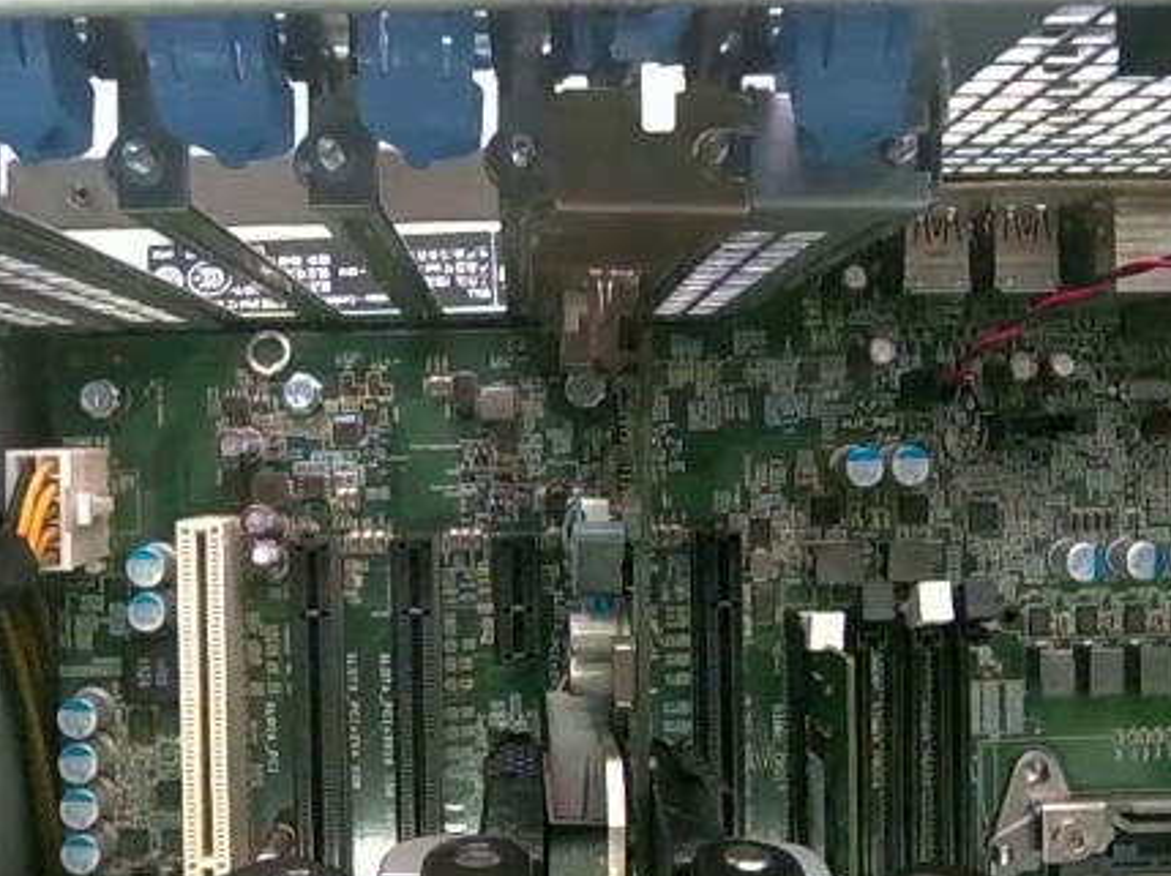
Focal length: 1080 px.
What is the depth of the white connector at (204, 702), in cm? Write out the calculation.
Real size ≈ 1.3 cm
Endpoints: (178, 703), (246, 701)
Size in pixels = √((246 - 178)² + (703 - 701)²) = 68 px
Distance from the camera = focal length · real size / size in pixels = 1080 · 1.3 / 68 = 20.6 cm
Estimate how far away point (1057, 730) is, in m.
0.223
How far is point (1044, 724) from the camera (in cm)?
22.3
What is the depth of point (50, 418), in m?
0.220
